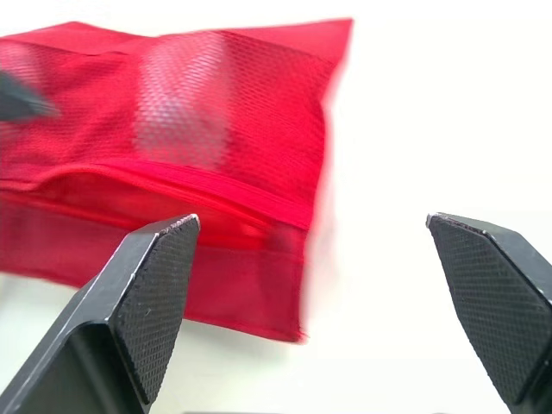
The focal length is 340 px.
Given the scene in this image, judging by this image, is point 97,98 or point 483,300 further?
point 97,98

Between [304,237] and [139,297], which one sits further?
[304,237]

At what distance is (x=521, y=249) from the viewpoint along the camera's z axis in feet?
0.230

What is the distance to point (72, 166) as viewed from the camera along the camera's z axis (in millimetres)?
142

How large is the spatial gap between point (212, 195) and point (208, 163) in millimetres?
20

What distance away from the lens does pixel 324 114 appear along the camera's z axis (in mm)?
172

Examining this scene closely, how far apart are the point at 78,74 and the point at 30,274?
0.106 meters

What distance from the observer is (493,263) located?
2.81 inches

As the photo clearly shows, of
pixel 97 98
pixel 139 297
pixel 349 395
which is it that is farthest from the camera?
pixel 97 98

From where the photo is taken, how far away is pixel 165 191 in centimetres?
13.4

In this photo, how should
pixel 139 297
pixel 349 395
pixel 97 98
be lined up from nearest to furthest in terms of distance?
pixel 139 297, pixel 349 395, pixel 97 98

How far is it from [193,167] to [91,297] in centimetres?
9.2

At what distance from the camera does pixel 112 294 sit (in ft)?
0.198

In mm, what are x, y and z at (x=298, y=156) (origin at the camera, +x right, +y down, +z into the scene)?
(10, -23, 155)

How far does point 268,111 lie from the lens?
166 mm

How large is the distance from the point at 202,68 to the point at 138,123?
42mm

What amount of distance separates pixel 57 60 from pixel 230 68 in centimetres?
9.5

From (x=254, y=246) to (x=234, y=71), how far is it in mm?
93

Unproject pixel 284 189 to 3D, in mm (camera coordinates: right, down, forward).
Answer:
(3, -8, 145)

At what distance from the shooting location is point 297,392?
0.129m

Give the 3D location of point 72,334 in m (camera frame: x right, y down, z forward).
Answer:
(-0.034, 0.021, 0.055)

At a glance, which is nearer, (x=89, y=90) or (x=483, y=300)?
(x=483, y=300)

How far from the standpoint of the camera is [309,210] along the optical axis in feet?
0.485
